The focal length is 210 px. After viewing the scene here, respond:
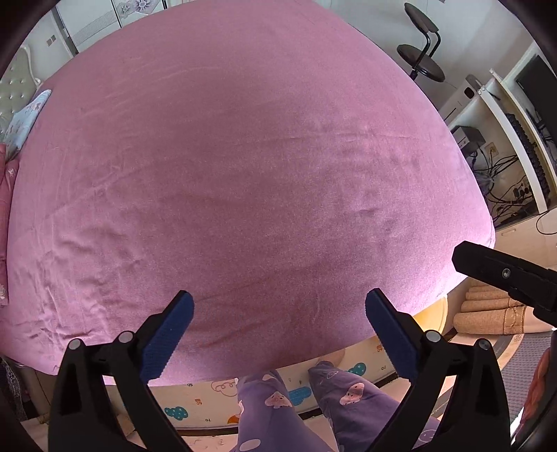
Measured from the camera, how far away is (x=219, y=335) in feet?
0.888

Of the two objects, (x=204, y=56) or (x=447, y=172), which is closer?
(x=447, y=172)

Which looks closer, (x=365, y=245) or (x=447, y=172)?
(x=365, y=245)

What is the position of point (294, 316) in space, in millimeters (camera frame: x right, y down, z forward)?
(22, 118, 283)

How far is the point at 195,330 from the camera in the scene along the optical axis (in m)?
0.270

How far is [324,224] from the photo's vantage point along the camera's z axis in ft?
1.048

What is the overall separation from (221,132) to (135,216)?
0.711 feet

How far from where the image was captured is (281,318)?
282mm

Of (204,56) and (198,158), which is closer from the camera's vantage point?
(198,158)

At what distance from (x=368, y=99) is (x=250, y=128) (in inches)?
11.50

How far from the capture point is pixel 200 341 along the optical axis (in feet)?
0.873

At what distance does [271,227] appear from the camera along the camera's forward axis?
0.316 m

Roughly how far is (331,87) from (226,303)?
0.488 metres

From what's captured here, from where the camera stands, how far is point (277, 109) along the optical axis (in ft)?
1.233

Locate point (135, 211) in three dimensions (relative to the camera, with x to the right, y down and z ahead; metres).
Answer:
(-0.249, -0.036, 0.316)

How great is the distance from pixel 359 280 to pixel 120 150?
525 millimetres

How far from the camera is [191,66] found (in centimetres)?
41.5

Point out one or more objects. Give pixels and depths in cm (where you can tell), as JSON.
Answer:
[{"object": "pink bed", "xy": [243, 156], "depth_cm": 34.6}, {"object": "black stool", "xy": [421, 59]}]
